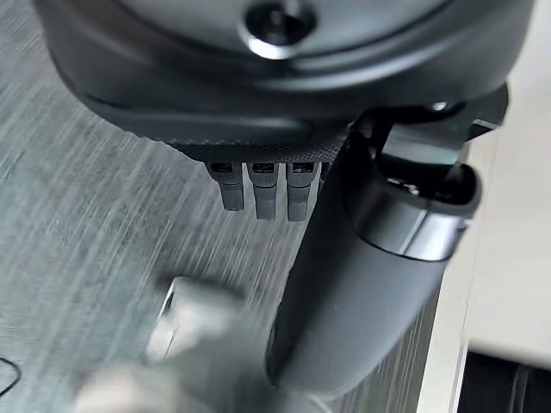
From where the picture was taken, pixel x=264, y=185 is about 15 cm away.
The distance from the camera to pixel x=51, y=307 is 50 cm.
Of pixel x=507, y=33 and pixel x=129, y=159, the one nearer the lens is pixel x=507, y=33.
